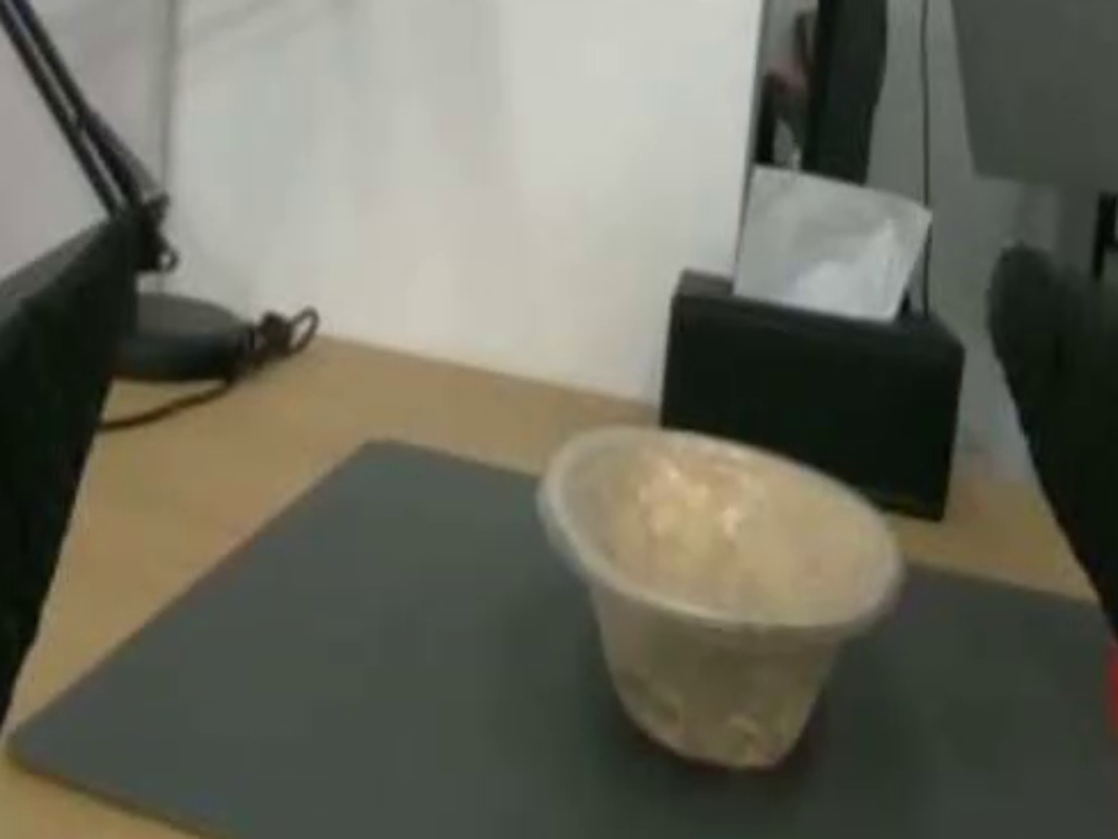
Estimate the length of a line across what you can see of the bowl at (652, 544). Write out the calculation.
True size ≈ 13.9 cm
Endpoints: (546, 471), (831, 668)
Size in the image = √((831 − 546)² + (668 − 471)²) = 346 px
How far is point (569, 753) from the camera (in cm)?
45.1
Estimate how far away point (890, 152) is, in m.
2.999
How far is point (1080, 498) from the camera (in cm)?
11.4
